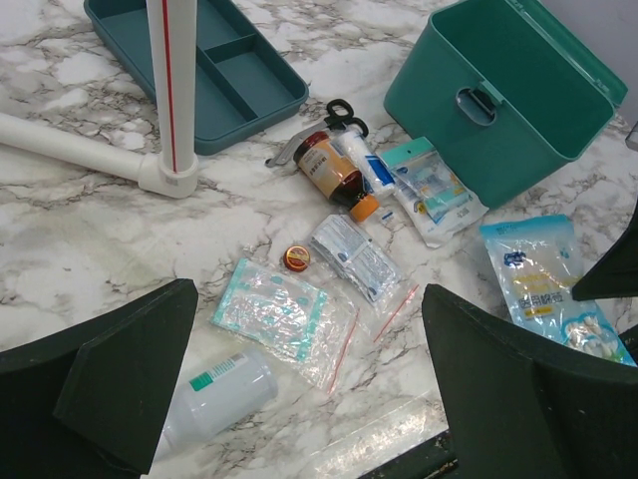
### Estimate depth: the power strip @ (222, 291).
This image doesn't seem to have a power strip in it.

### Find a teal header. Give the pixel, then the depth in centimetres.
(408, 152), 46.2 cm

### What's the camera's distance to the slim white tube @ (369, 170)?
~42.4 cm.

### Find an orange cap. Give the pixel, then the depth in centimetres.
(364, 208), 39.9 cm

